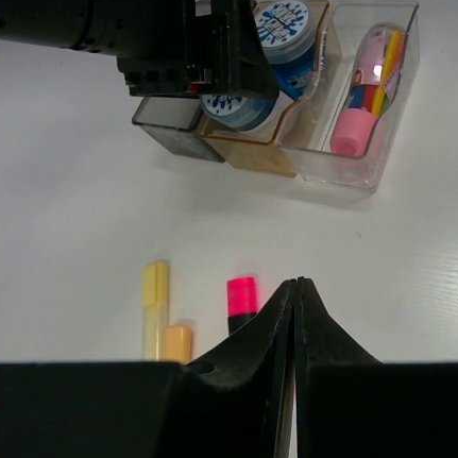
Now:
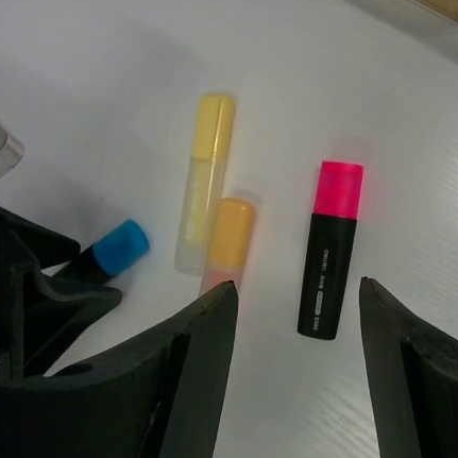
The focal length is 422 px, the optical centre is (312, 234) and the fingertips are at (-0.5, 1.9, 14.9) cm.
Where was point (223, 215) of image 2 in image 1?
[168, 338]
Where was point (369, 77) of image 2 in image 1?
[247, 223]
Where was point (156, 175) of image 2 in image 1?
[122, 329]
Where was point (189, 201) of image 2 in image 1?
[145, 337]
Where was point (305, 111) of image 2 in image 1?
[213, 255]
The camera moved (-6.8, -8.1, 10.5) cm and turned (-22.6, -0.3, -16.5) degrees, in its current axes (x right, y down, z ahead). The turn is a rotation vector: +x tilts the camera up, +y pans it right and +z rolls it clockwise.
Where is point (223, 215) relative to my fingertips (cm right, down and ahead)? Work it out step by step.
In image 1: (168, 338)
Lens distortion: small
Without the rotation = (168, 338) rotated by (22.6, 0.3, 16.5) degrees = (171, 126)
Shift in y = 126 − 215 = -89 px
Pixels from centre = 126 − 234 = -108 px
Depth = (focal length × move down − pixels from centre × move ahead) / shift = (422 × (-8.1) − (-108) × 10.5) / (-89) = (-3418.2 − (-1134)) / (-89) = -2284.2 / (-89) = 25.7 cm
Right of the camera = (x − centre x) × depth / focal length = (223 − 312) × 25.7 / 422 = -5.4 cm
Down from the camera = (y − centre y) × depth / focal length = (215 − 234) × 25.7 / 422 = -1.2 cm
Offset = (right, down, depth) − fingertips = (-5.4, -1.2, 25.7) − (-0.5, 1.9, 14.9) = (-4.9, -3.1, 10.8) cm
Would the fingertips close on that exact spot? no
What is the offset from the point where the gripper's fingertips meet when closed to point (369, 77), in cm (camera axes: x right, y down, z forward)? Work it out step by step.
In image 1: (247, 223)
Lens distortion: small
Without the rotation = (247, 223) rotated by (22.6, 0.3, 16.5) degrees = (275, 27)
Shift in x = 275 − 369 = -94 px
Pixels from centre = 275 − 312 = -37 px
Depth = (focal length × move right − pixels from centre × move ahead) / shift = (422 × (-6.8) − (-37) × 10.5) / (-94) = (-2869.6 − (-388.5)) / (-94) = -2481.1 / (-94) = 26.4 cm
Right of the camera = (x − centre x) × depth / focal length = (369 − 312) × 26.4 / 422 = 3.6 cm
Down from the camera = (y − centre y) × depth / focal length = (77 − 234) × 26.4 / 422 = -9.8 cm
Offset = (right, down, depth) − fingertips = (3.6, -9.8, 26.4) − (-0.5, 1.9, 14.9) = (4.1, -11.7, 11.5) cm
Would the fingertips close on that exact spot? no
